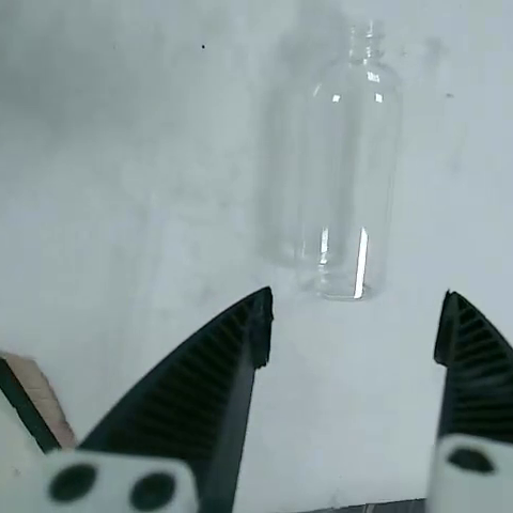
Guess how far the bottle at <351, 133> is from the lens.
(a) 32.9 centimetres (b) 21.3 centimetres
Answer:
b
